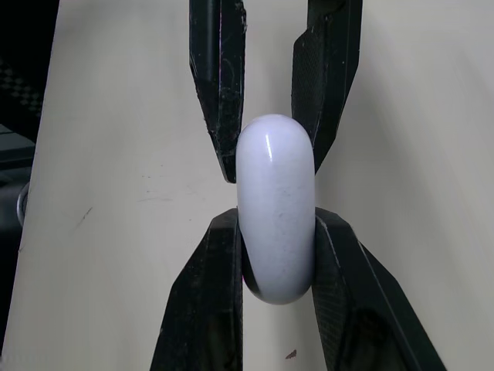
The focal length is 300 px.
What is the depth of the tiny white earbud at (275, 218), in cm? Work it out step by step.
Actual span ≈ 4.7 cm
Edge pixels: (275, 114), (275, 303)
Apparent span = 303 − 114 = 189 px
Depth = focal length × actual span / apparent span = 300 × 4.7 / 189 = 7.5 cm
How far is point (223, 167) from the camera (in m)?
0.094
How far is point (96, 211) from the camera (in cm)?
19.9
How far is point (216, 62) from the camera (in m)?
0.085
